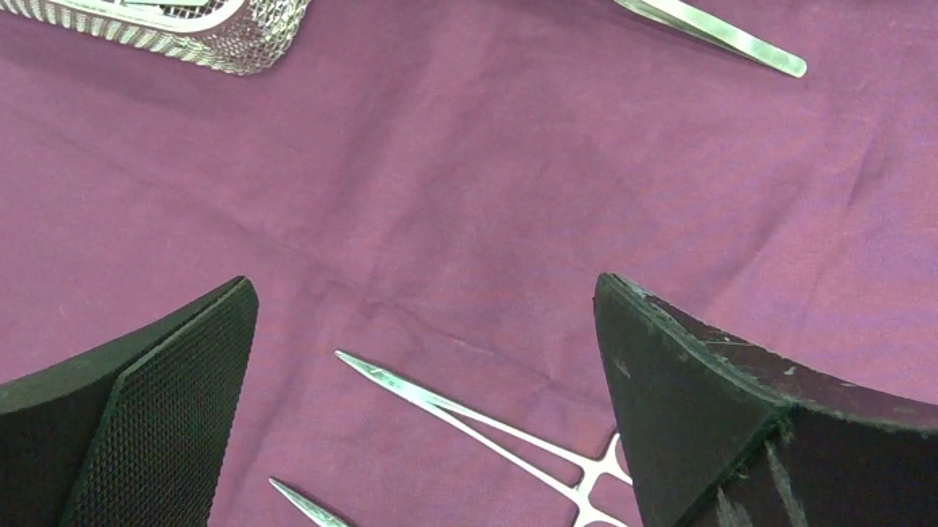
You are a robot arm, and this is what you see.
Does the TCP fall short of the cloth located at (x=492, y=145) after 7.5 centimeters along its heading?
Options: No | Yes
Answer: Yes
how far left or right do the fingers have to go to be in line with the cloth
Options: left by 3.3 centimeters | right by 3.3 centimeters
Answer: right by 3.3 centimeters
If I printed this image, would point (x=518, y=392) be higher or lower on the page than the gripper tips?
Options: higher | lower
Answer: lower
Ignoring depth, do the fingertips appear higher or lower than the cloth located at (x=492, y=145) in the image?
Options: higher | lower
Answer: lower
